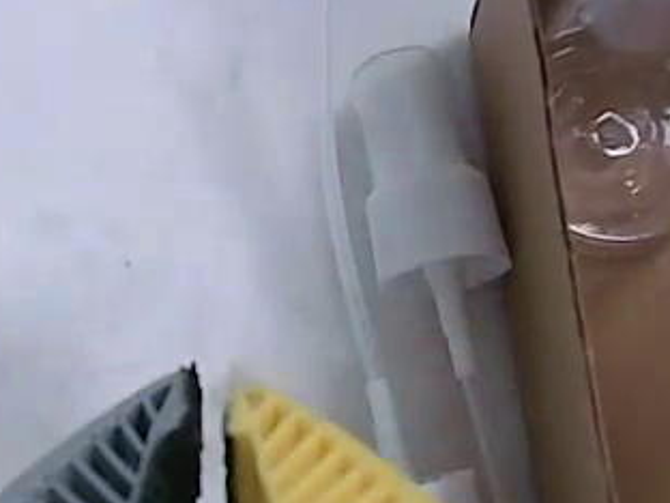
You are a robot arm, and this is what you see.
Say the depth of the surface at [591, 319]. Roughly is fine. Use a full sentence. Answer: The camera is separated from the surface at [591, 319] by 18cm.
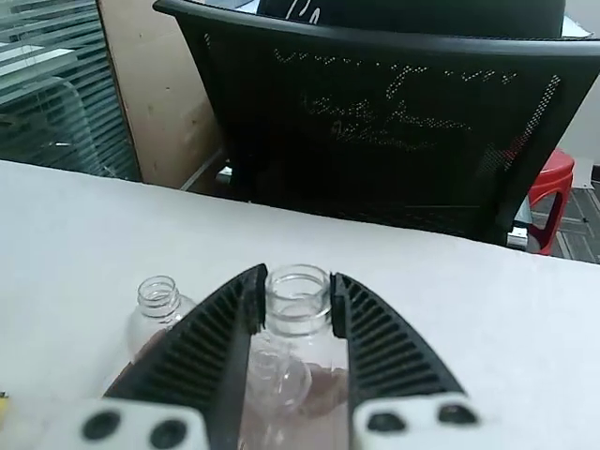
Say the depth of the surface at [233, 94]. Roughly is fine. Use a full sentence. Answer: The camera is separated from the surface at [233, 94] by 55cm.
